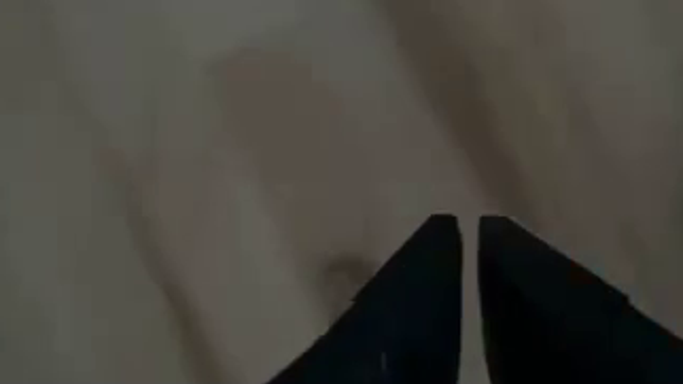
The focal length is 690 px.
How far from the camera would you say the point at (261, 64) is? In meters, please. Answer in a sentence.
It's roughly 0.251 m from the lens.

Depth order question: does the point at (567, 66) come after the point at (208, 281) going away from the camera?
no

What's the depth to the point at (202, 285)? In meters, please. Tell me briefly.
Estimated at 0.274 m.

